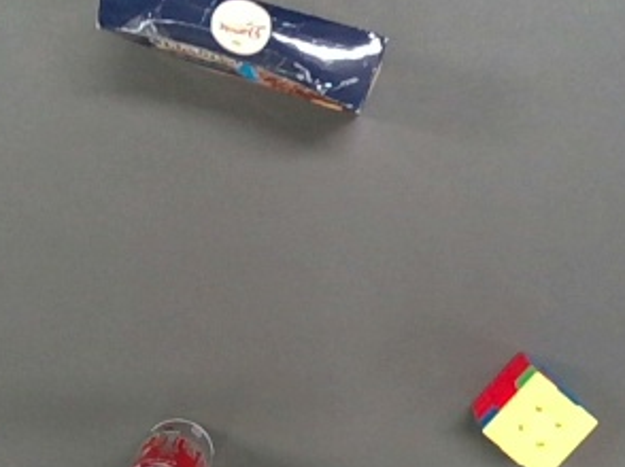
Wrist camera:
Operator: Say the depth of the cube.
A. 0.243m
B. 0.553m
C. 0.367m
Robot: B
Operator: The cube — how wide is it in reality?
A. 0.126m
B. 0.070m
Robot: B
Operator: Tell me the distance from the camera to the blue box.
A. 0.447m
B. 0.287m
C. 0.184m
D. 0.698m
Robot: A
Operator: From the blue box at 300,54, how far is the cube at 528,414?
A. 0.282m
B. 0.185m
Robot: A
